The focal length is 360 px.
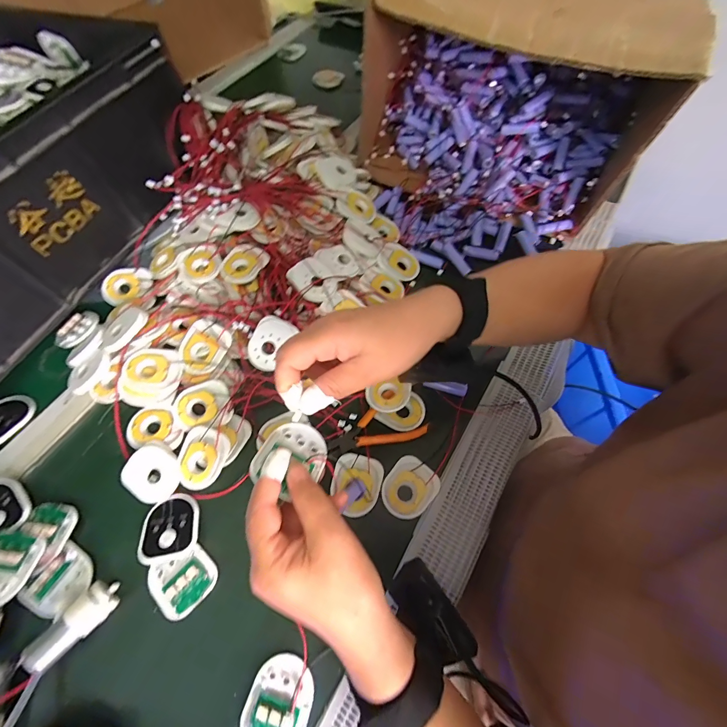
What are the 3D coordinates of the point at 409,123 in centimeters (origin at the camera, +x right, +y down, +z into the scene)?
(7.1, -37.4, 55.5)

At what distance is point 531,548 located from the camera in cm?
28.3

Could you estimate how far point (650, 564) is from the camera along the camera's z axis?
0.20m

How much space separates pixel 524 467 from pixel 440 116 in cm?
50.9

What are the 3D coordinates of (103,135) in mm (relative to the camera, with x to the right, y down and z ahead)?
(-294, -257, 402)

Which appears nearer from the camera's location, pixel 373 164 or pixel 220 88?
pixel 373 164

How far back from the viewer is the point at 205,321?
392 mm

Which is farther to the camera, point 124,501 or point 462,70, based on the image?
point 462,70

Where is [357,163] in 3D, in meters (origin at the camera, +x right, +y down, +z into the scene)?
(-0.009, -0.312, 0.555)

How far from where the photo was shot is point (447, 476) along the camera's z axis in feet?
1.21

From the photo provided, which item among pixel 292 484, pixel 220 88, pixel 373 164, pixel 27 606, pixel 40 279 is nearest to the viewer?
pixel 292 484

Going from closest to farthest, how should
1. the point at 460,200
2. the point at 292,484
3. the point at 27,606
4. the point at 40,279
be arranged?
the point at 292,484 < the point at 27,606 < the point at 40,279 < the point at 460,200

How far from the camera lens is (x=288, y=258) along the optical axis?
43.3cm

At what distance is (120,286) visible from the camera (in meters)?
0.46

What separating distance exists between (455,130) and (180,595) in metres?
0.67

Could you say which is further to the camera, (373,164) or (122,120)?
(373,164)

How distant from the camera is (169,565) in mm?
322

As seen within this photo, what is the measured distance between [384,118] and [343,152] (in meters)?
0.08

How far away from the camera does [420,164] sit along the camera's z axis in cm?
55.2

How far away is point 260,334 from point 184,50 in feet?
3.75

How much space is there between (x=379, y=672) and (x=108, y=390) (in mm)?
373

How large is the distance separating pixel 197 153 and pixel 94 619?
50.0cm

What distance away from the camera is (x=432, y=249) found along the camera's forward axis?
0.50 meters
